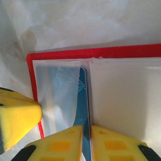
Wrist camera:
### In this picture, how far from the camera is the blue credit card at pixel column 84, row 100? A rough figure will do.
87 mm

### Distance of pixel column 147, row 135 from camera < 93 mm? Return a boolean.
true

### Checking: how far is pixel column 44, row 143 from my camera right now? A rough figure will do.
67 mm

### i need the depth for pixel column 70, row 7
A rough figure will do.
84 mm

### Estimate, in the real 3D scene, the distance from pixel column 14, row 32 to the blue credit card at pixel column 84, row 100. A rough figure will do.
99 mm

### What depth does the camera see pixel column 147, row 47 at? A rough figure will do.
61 mm

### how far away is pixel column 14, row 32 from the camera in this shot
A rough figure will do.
130 mm

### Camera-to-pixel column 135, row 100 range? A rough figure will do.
66 mm

